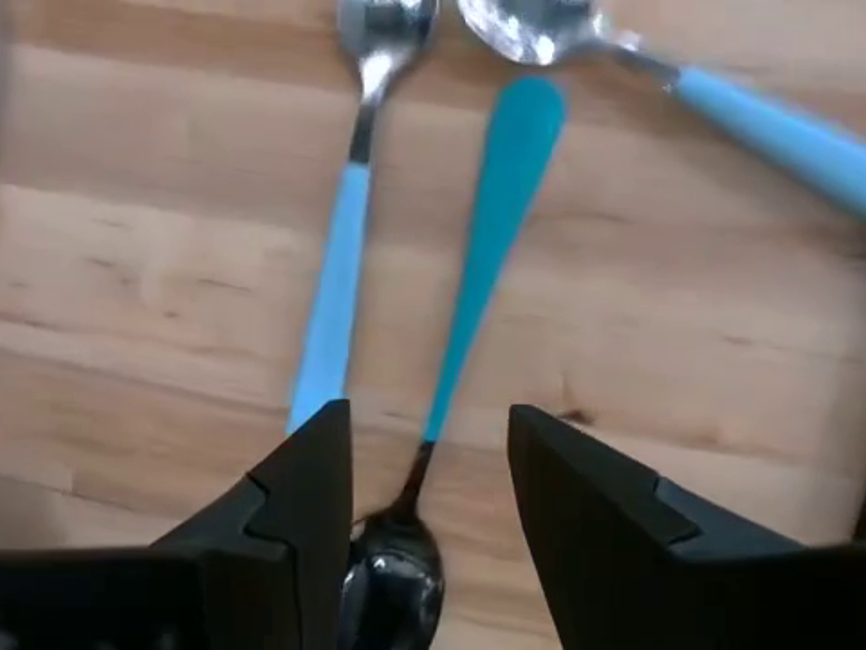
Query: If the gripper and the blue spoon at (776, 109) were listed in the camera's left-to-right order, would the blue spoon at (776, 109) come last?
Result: yes
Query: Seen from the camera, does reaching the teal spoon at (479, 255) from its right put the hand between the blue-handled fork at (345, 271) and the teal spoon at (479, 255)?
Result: no
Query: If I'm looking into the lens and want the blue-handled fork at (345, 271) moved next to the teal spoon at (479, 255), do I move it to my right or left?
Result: left
